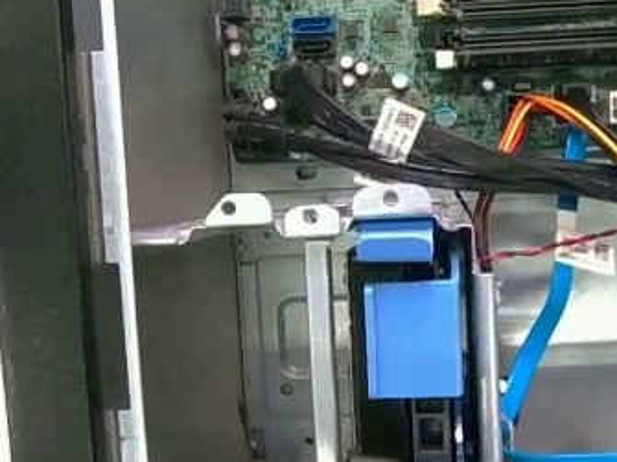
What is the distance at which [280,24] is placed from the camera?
305 millimetres

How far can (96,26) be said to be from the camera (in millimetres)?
160

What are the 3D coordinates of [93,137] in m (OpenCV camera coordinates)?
(-0.045, -0.020, 0.162)

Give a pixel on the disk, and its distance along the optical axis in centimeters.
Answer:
(413, 339), 16.3 centimeters

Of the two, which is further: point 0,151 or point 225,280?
point 225,280

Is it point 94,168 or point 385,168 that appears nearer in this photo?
point 94,168

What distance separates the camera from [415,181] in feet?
0.794

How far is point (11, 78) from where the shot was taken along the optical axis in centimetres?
15.8

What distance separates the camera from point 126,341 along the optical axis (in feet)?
0.540

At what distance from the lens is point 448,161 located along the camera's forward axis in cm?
23.4

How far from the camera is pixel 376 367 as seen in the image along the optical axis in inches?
6.48

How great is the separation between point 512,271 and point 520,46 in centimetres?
9.7

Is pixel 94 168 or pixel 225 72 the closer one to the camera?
pixel 94 168

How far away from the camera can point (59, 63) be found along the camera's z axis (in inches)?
6.14

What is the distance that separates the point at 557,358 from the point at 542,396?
0.019 m

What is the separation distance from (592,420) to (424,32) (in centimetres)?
18.4

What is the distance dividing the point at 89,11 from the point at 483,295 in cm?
10.7

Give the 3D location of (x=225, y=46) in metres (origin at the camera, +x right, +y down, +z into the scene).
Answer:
(-0.033, -0.075, 0.302)
